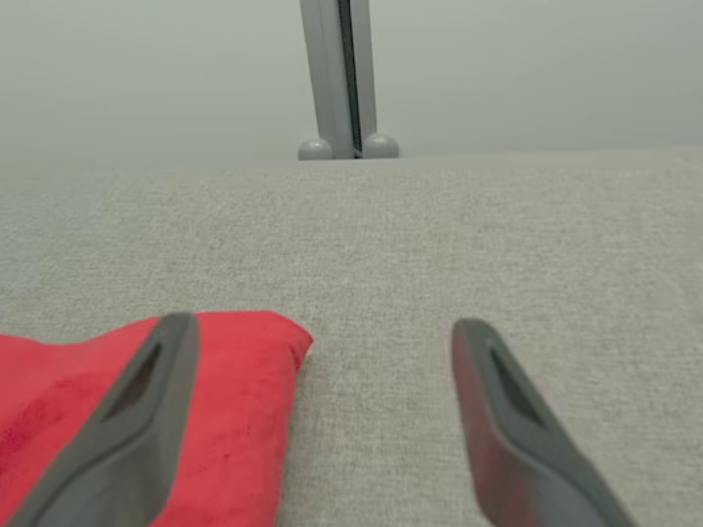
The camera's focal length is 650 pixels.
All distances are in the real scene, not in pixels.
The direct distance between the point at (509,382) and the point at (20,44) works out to 73.5 cm.
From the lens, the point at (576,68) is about 62.7 cm away.
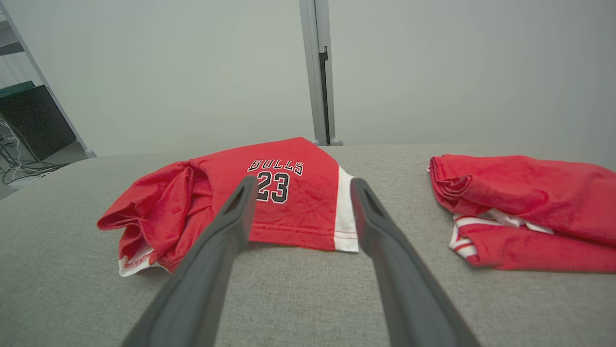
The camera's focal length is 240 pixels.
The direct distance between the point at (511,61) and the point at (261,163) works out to 64.1 cm.
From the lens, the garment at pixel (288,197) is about 23.0 cm away.
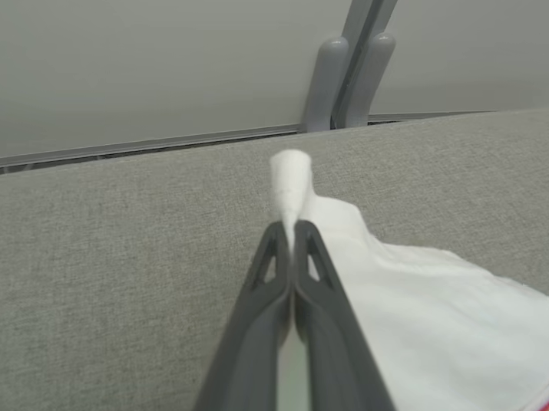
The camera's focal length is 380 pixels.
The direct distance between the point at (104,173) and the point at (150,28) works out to 25.1 cm.
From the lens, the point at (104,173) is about 21.9 cm away.
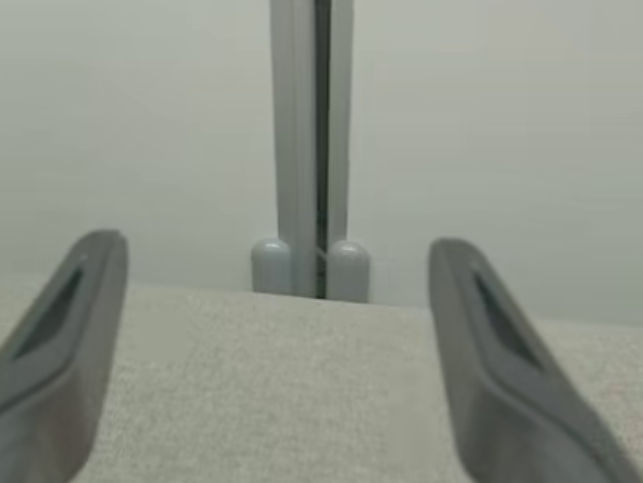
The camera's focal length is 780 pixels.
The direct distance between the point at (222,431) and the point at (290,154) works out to 38.2 cm.
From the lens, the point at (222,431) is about 31.2 cm away.
